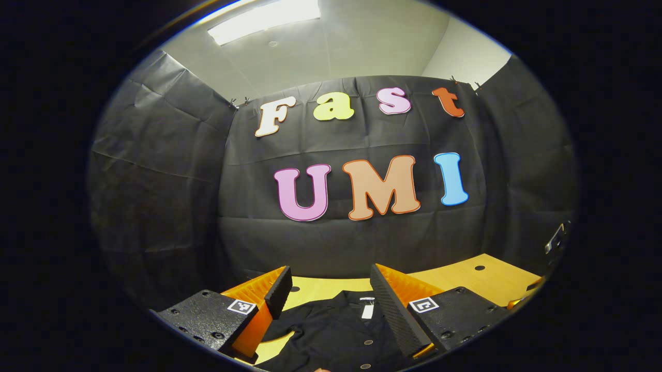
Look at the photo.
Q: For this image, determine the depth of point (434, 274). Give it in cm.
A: 50.1 cm from the camera.
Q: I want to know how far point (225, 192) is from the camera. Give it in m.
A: 0.839 m, roughly.
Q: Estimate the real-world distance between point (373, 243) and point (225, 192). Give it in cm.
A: Best guess: 87.7 cm.
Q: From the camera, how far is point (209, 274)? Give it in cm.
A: The depth is 60.0 cm.
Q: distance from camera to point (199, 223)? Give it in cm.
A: It's about 64.1 cm away.
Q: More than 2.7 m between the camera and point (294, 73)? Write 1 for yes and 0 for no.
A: 0
